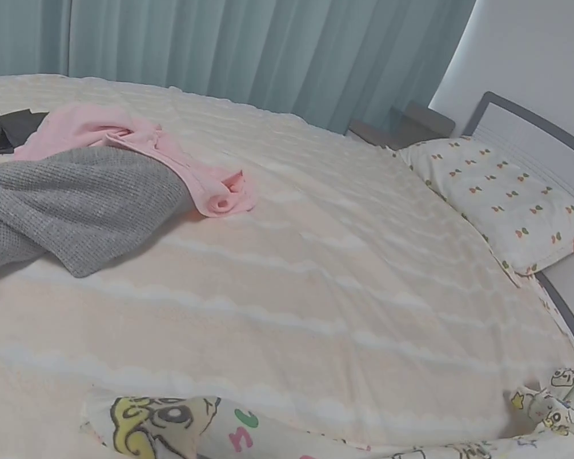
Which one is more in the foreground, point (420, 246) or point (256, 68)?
Point (420, 246)
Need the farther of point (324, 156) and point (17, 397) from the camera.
Point (324, 156)
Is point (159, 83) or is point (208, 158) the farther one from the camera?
Point (159, 83)
